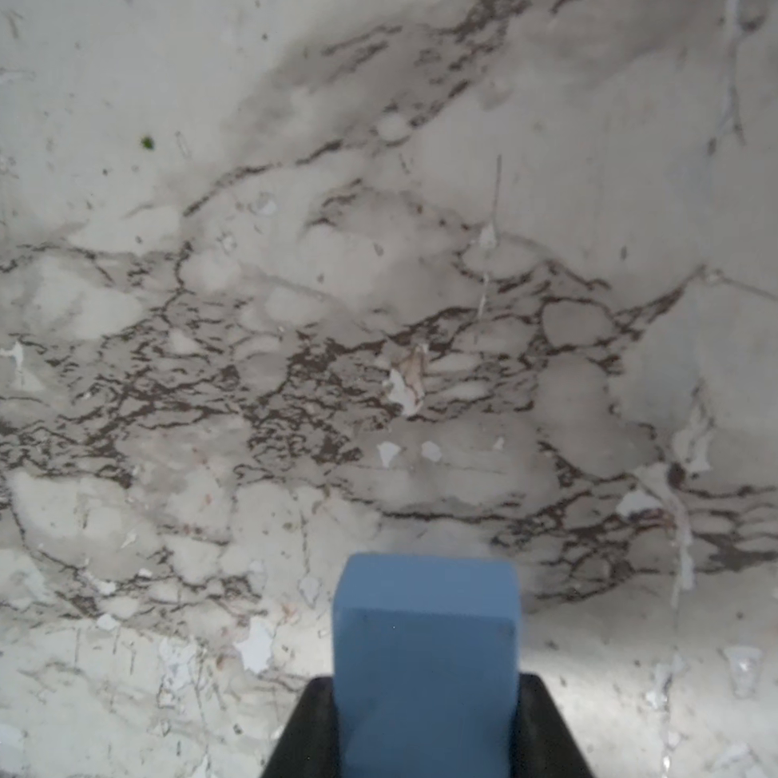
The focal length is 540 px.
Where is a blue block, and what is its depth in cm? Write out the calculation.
Pixel: (425, 617)
Edges: (339, 721), (512, 721)
Span in the image = 512 - 339 = 173 px
Physical span ≈ 2.8 cm
Distance from the camera = focal length · physical span / span in the image = 540 · 2.8 / 173 = 8.7 cm
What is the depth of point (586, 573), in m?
0.105
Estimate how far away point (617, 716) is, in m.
0.108
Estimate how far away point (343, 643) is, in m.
0.084
